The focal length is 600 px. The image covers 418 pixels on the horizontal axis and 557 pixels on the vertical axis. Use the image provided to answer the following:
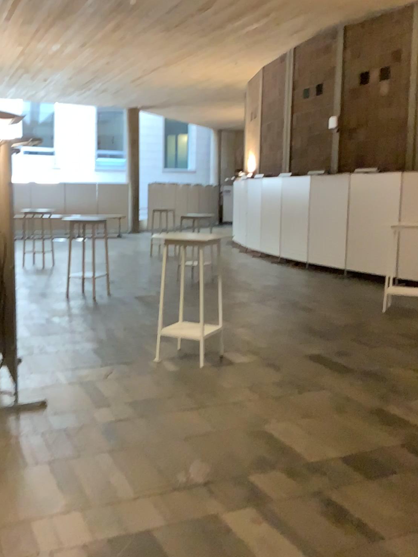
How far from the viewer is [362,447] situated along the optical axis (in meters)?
3.81

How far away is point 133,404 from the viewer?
4445 mm

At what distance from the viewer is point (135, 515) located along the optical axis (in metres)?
2.96

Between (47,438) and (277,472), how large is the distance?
4.75 ft

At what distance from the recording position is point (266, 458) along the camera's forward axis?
3.61m

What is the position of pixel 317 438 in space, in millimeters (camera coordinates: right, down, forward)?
(691, 1020, 3925)

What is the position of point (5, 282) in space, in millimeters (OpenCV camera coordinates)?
(-1528, 31, 4470)

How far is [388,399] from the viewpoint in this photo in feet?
15.3

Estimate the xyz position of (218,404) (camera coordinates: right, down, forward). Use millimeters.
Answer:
(66, 926, 4485)

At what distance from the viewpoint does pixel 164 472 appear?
134 inches

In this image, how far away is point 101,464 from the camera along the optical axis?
3.48 m

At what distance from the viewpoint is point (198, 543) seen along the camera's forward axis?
8.98ft

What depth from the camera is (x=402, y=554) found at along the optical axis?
2.71m
